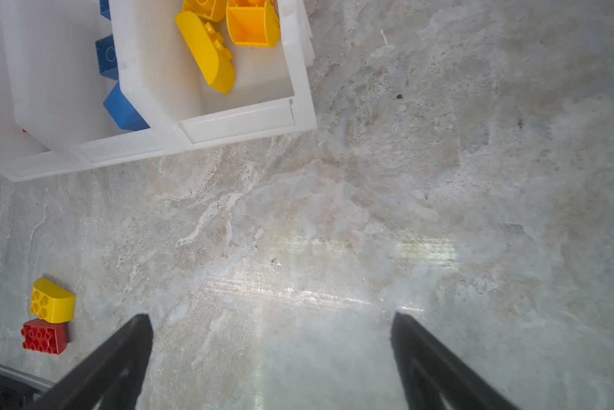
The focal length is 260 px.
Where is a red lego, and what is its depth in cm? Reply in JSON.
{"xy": [43, 335], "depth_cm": 32.1}
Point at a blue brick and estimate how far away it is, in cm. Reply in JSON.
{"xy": [129, 121], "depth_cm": 24.5}
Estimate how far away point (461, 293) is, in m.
0.19
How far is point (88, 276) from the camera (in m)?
0.32
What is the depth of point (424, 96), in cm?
19.2
